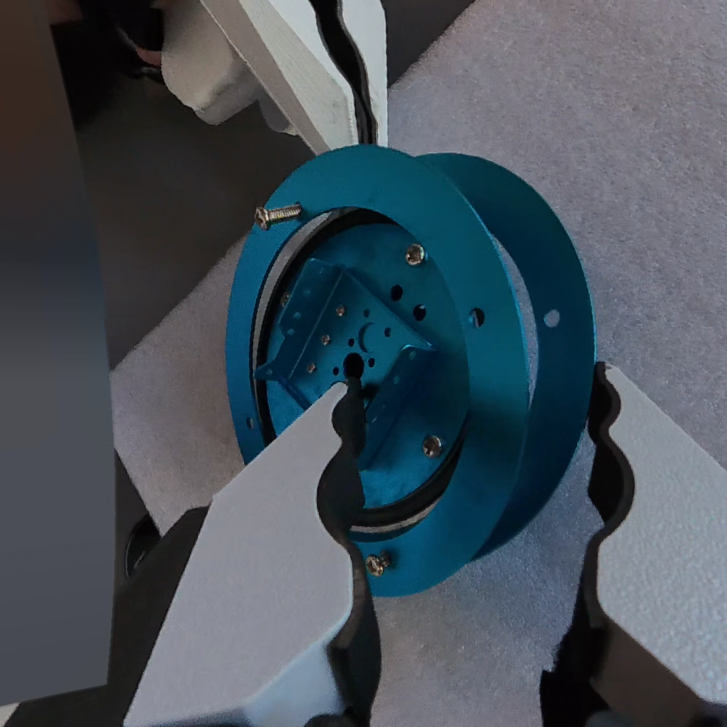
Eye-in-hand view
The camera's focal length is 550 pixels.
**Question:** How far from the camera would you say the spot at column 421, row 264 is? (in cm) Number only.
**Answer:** 14.8

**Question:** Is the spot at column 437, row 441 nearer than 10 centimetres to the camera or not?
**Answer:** No

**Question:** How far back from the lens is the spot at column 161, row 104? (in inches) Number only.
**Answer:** 11.3

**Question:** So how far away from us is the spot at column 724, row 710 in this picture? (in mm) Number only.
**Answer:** 51

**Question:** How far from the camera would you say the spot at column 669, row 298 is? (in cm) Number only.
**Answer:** 15.2

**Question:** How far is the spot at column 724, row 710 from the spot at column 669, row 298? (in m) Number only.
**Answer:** 0.128

